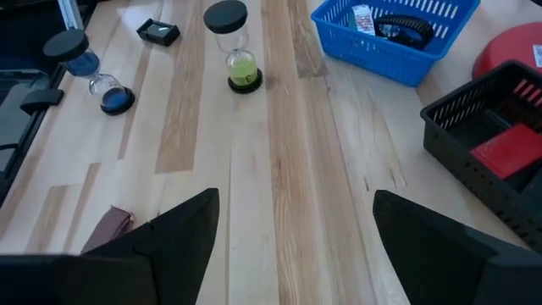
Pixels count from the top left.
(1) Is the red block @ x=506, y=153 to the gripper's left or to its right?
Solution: Right
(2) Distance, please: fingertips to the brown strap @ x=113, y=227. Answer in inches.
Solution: 8.9 in
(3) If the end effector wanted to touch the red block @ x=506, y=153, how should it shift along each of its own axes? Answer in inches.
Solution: Right: 7.9 in / down: 1.2 in / forward: 5.3 in
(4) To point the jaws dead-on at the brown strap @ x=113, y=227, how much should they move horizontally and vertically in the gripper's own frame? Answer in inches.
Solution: Left: 6.3 in / down: 4.0 in
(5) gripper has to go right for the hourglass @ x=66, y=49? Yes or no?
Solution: No
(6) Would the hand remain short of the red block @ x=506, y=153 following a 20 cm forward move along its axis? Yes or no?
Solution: No
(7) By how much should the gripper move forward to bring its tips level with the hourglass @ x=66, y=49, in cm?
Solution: 21.3 cm
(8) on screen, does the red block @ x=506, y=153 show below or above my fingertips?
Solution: Above
